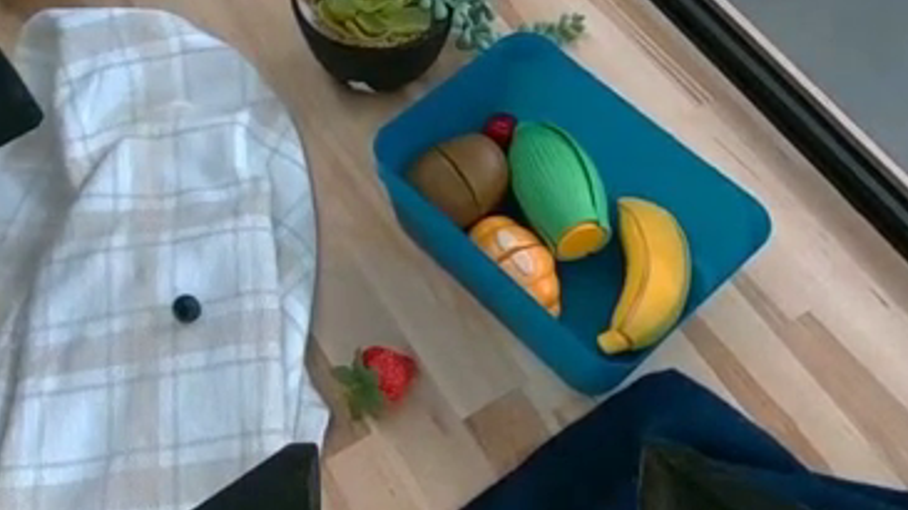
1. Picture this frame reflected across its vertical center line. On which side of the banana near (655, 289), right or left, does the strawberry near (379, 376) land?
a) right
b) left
a) right
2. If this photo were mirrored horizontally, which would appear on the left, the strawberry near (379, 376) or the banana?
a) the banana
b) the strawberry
a) the banana
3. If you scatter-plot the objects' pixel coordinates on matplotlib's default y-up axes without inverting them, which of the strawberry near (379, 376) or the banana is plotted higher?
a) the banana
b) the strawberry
b) the strawberry
